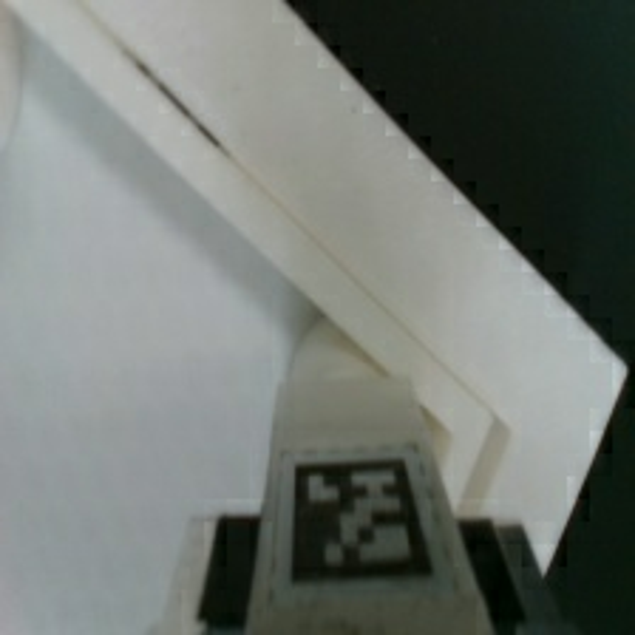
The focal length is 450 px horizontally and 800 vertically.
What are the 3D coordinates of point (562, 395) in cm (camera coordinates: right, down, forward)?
(5.5, 1.1, 10.3)

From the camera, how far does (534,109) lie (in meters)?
0.120

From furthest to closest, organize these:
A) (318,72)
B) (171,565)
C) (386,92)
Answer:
(171,565), (386,92), (318,72)

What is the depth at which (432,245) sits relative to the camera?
0.098m

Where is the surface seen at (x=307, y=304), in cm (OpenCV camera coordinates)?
(-0.4, -0.1, 12.6)

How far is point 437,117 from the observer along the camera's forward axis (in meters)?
0.120

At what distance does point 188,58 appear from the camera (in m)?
0.092

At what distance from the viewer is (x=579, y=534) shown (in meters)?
0.139

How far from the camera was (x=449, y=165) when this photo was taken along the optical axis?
0.122m

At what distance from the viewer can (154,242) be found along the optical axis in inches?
4.88

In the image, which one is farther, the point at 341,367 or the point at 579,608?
the point at 579,608

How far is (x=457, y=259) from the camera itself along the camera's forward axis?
0.323ft

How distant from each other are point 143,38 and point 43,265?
0.058 m

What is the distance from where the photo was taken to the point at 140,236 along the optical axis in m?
0.124

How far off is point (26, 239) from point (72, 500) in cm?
4.6

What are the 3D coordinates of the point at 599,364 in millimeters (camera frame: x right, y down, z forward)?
(63, 7, 102)

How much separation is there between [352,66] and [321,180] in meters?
0.031

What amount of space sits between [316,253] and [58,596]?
109 millimetres

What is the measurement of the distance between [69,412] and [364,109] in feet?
0.328

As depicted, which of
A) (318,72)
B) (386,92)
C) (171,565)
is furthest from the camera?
(171,565)

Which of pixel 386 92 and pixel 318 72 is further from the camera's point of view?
pixel 386 92

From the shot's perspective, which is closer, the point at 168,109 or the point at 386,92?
the point at 168,109
